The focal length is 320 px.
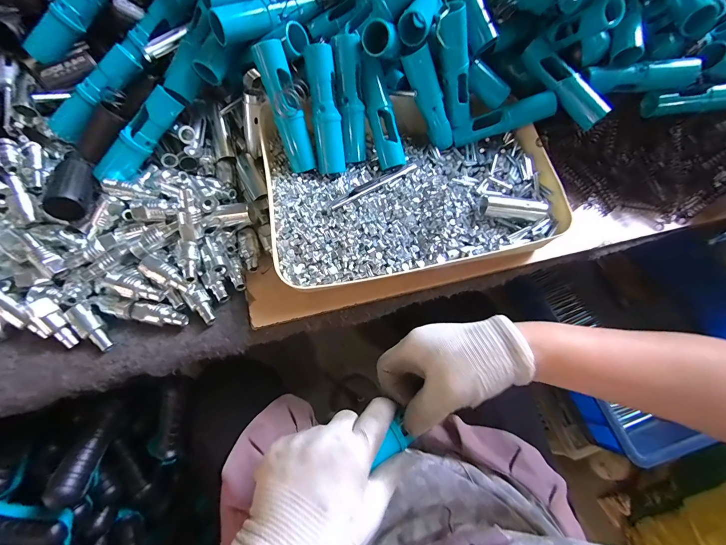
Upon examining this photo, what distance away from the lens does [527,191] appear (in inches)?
15.11

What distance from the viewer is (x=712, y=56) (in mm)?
351

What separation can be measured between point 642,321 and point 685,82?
46.3 centimetres

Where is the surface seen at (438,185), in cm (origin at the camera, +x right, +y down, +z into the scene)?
(8.8, -10.1, 37.1)

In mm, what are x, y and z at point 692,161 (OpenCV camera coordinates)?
(397, -134, 386)

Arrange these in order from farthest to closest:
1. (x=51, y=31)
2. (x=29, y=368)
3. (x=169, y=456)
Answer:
1. (x=169, y=456)
2. (x=51, y=31)
3. (x=29, y=368)

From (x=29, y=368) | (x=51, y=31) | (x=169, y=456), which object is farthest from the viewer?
(x=169, y=456)

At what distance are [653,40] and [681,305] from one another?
0.459m

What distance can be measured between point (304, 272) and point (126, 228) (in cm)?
20.0

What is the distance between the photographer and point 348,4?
1.129 ft

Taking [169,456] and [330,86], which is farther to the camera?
[169,456]

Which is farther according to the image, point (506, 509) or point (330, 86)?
point (506, 509)

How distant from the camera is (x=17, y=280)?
327 mm

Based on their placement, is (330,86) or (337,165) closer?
(330,86)

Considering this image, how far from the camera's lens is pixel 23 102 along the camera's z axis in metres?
0.348

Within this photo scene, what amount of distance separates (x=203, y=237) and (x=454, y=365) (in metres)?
0.278

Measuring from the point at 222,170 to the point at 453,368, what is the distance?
341 millimetres

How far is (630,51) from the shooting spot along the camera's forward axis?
1.169 ft

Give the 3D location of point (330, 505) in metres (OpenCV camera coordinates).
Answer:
(-0.021, 0.147, 0.204)

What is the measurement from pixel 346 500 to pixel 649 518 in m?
0.901

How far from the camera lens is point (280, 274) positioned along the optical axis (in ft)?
1.033

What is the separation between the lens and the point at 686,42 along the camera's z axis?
1.224 ft

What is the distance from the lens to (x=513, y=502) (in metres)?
0.375
